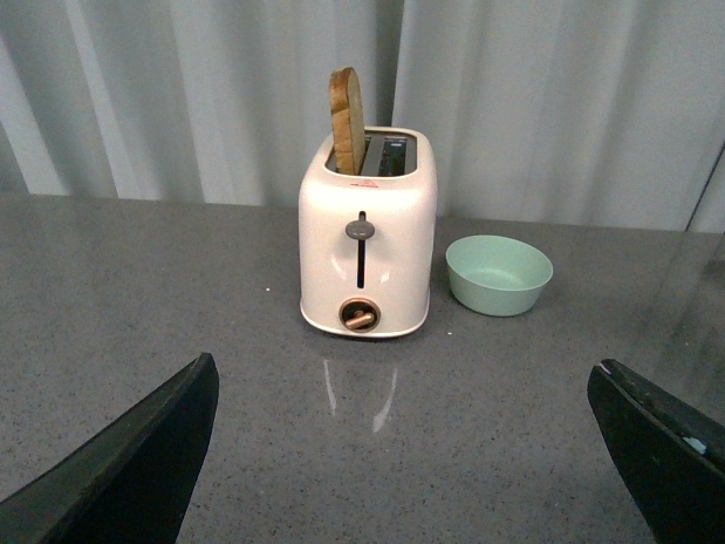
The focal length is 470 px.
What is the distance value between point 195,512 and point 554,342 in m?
0.367

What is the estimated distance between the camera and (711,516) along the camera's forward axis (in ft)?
0.231

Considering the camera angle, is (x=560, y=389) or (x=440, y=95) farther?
(x=440, y=95)

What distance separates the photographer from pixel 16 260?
60.8 cm

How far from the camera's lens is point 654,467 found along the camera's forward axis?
81 mm

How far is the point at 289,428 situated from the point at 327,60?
1.544ft

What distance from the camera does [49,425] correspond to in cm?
37.9

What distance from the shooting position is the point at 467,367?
44.8 cm

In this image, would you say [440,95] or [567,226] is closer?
[440,95]

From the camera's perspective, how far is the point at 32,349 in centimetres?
45.9

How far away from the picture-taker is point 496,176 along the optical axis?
70.4cm

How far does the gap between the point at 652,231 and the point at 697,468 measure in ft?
2.537

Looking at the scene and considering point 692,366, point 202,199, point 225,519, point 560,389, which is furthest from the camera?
point 202,199

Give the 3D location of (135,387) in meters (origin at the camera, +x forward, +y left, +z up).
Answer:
(0.417, 0.205, -0.104)

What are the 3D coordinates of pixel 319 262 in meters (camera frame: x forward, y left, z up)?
(0.427, 0.040, 0.009)

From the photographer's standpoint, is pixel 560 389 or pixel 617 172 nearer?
pixel 560 389

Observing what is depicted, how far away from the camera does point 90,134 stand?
28.74 inches

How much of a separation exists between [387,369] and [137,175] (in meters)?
0.551

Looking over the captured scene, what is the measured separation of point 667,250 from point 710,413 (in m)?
0.338

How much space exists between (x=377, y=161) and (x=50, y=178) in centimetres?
61.1

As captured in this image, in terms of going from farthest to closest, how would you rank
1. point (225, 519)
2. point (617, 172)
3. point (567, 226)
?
point (567, 226)
point (617, 172)
point (225, 519)

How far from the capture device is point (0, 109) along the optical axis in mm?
699

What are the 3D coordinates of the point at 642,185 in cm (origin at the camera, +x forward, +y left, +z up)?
(69.3, -41.6, 12.8)
